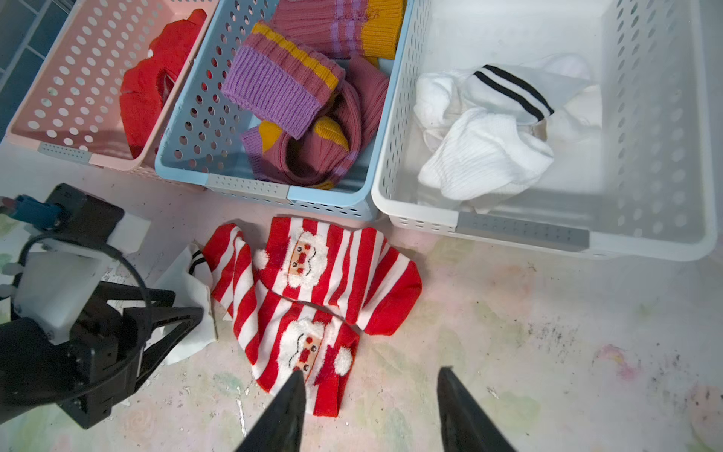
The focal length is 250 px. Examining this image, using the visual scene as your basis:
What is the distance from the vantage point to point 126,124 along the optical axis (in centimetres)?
30.4

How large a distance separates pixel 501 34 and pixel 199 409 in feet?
1.69

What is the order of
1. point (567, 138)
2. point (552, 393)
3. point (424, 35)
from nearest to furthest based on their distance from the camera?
point (552, 393) < point (567, 138) < point (424, 35)

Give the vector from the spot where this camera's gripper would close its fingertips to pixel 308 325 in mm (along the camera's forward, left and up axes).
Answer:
(149, 54, -31)

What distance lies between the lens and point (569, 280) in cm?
23.3

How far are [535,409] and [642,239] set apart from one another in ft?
0.49

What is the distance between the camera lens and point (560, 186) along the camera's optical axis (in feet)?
0.82

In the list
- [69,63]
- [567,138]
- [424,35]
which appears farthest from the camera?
[69,63]

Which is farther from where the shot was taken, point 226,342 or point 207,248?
point 207,248

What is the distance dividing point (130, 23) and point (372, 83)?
0.39 m

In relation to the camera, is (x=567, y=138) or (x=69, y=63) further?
(x=69, y=63)

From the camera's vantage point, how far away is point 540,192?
25.3 centimetres

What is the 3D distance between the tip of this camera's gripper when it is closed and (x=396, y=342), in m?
0.16

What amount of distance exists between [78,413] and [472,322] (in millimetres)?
307

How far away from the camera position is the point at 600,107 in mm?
248

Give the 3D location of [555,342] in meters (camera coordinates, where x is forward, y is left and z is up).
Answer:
(0.223, -0.167, -0.089)

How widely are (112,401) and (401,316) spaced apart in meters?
0.23

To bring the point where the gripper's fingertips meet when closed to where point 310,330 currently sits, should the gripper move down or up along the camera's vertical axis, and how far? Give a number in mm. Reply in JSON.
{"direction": "down", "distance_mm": 35}

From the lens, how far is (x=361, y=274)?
0.23 meters

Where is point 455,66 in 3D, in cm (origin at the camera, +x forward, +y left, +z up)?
(30.3, -10.8, 18.7)

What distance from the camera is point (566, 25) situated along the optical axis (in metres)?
0.29

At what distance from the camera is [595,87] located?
245 mm

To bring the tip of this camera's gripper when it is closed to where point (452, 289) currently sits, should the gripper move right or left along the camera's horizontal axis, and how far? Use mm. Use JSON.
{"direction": "right", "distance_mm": 84}

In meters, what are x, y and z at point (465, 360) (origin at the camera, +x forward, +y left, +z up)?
(0.231, -0.091, -0.106)

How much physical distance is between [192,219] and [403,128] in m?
0.28

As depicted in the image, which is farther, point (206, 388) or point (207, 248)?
point (207, 248)

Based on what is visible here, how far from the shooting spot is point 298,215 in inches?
11.65
